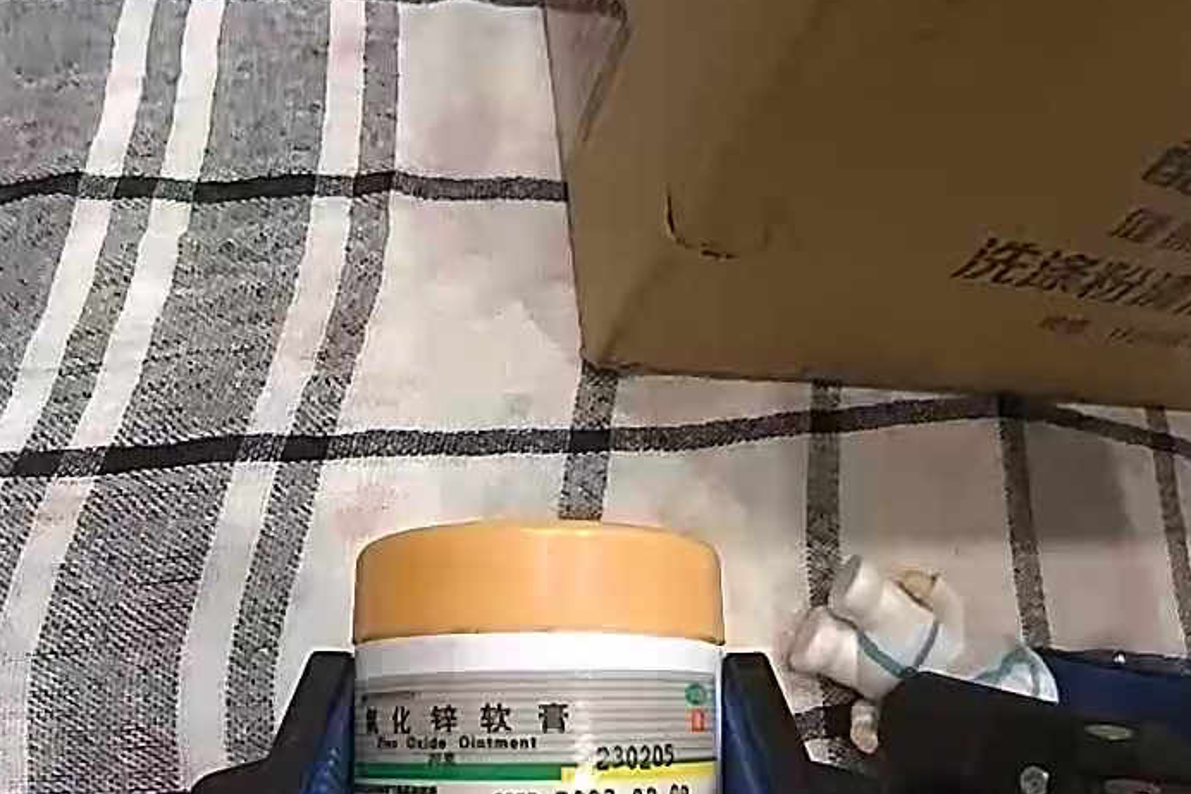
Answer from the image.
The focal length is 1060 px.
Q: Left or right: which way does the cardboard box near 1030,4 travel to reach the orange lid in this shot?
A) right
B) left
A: B
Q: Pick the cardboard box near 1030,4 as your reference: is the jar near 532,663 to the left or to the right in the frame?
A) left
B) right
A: A
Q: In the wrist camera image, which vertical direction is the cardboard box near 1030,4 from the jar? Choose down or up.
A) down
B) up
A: B
